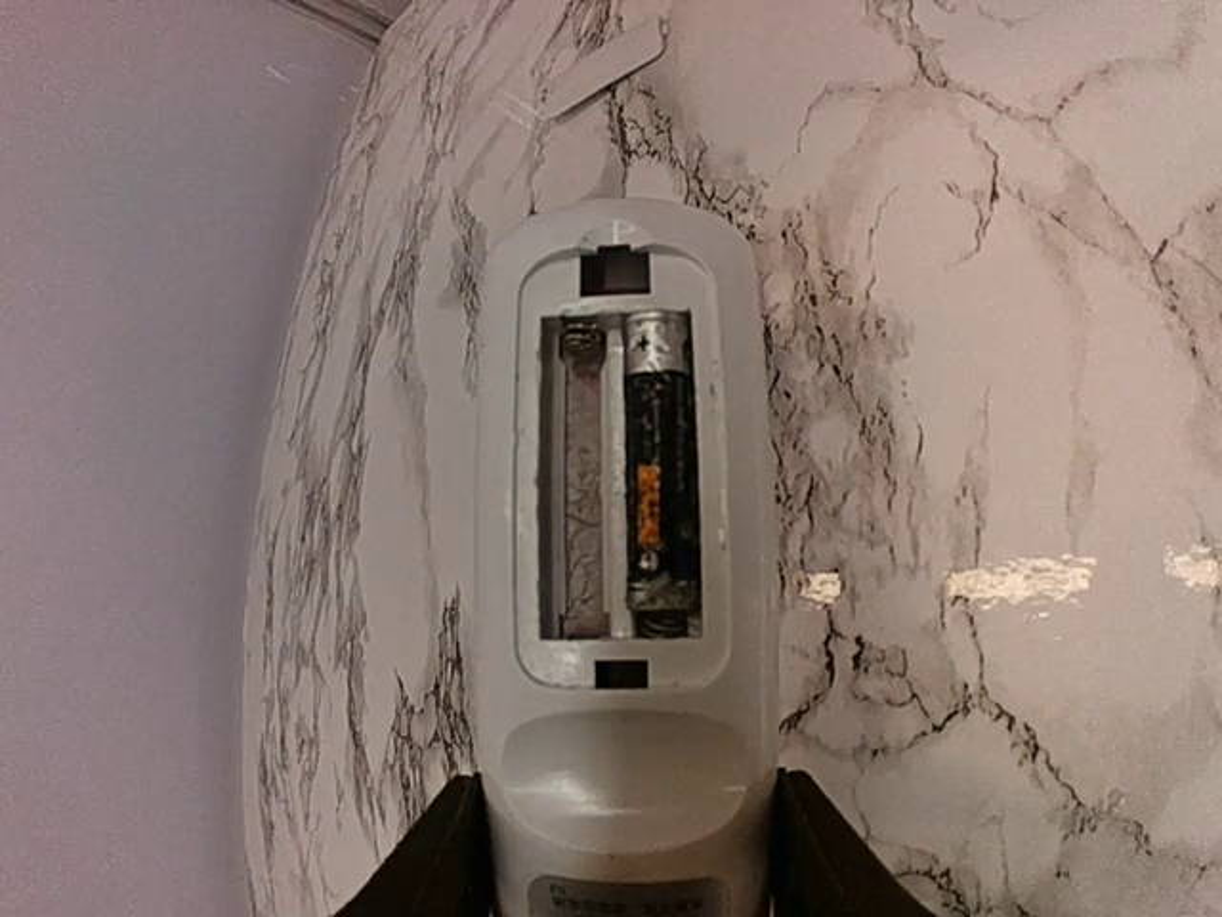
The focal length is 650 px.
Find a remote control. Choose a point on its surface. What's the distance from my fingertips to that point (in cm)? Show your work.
Where the fingertips would meet: pixel (629, 807), depth ≈ 9.3 cm
Remote control: pixel (631, 757), depth ≈ 7.8 cm
Ahead = object depth − fingertip depth = 7.8 − 9.3 = -1.5 cm
Right of the fingertips ≈ 0.0 cm
Down from the fingertips ≈ -1.6 cm
Straight-line distance = √(ahead² + right² + down²) = √((-1.5)² + 0.0² + (-1.6)²) = 2.2 cm
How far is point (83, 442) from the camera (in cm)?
37.8
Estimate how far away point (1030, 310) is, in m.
0.107
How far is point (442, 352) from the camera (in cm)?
26.6
